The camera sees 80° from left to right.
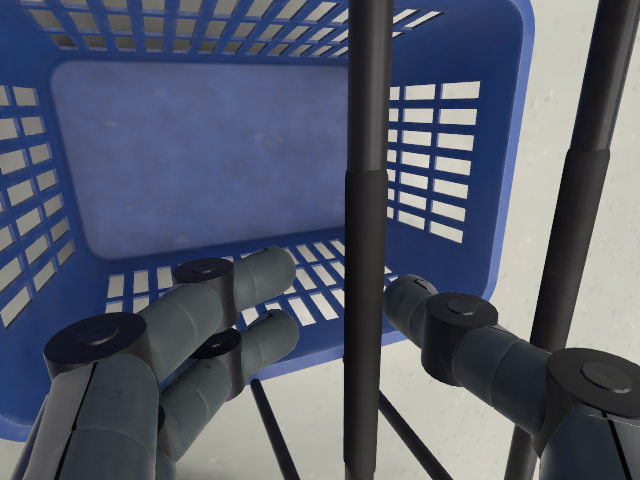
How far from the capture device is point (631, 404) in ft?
0.22

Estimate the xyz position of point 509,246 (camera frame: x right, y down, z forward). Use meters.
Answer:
(0.357, 0.012, 0.722)

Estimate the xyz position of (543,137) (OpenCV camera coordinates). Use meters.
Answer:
(0.391, -0.179, 0.670)

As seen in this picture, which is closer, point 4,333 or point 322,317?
point 4,333

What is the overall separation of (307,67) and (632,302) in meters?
1.01

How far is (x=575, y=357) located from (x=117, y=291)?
49.2 centimetres

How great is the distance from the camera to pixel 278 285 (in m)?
0.11

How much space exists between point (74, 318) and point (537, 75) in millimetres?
723

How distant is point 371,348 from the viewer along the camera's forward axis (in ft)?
0.34

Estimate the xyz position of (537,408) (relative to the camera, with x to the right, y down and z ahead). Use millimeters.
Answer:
(44, 34, 78)

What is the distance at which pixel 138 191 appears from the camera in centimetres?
43.9

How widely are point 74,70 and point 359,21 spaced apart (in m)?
0.42

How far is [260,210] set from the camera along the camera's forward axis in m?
0.50

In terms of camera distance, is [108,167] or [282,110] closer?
[108,167]

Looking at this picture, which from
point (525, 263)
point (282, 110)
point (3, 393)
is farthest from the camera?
point (525, 263)

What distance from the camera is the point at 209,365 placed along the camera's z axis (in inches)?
4.03

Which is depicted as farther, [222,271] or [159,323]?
[222,271]

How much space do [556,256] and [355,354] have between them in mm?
81

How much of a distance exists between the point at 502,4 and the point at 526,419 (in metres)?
0.33

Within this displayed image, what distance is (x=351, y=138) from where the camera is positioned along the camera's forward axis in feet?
0.29

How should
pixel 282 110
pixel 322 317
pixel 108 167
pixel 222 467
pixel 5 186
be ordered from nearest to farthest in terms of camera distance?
pixel 5 186, pixel 322 317, pixel 108 167, pixel 282 110, pixel 222 467

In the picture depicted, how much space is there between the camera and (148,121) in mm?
422

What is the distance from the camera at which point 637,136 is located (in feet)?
2.53
